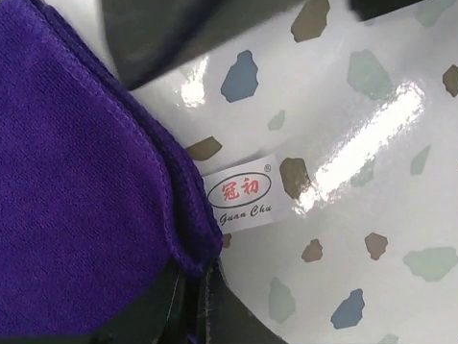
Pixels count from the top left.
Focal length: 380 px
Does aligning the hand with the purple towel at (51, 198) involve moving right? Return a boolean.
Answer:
False
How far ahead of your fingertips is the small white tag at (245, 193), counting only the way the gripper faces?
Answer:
19mm
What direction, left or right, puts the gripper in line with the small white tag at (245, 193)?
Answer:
Right
